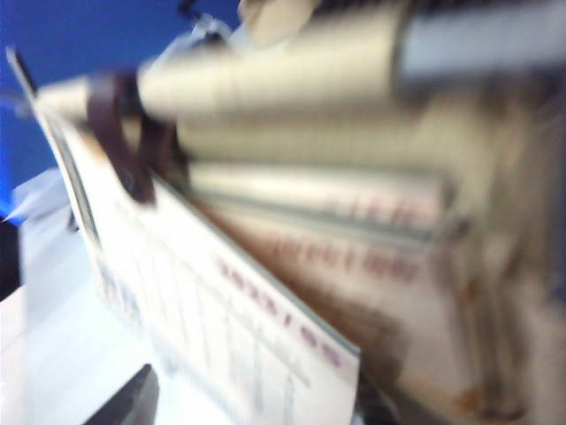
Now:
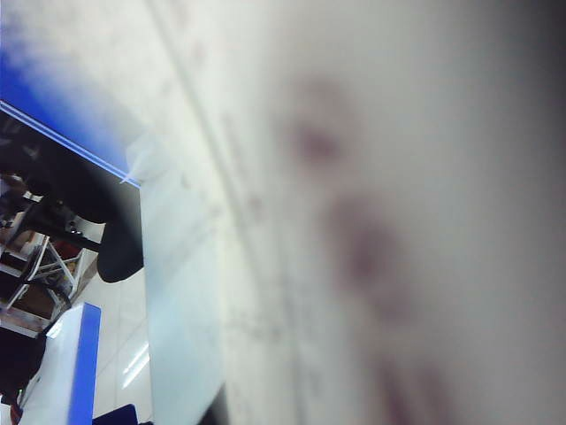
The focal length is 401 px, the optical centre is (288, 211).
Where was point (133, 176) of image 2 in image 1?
[20, 212]
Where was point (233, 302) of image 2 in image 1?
[112, 332]
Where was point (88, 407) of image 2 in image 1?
out of view
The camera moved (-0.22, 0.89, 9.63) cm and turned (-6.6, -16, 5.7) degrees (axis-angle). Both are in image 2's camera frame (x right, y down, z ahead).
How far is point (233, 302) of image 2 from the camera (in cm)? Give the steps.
In image 1: (112, 332)
Lens distortion: small
With the camera's turn undone = (112, 332) rotated by (6.6, 16, -5.7) degrees = (246, 286)
Shift in y = 286 - 302 = -16 px
Pixels from centre = 286 - 211 = 75 px
Depth = (focal length × move down - pixels from centre × move ahead) / shift = (401 × 0.89 - 75 × 9.63) / (-16) = (356.89 - 722.25) / (-16) = -365.36 / (-16) = 22.8 cm
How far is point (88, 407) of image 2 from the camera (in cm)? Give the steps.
In image 1: out of view, so can't triangulate
Estimated depth ≈ 36.3 cm
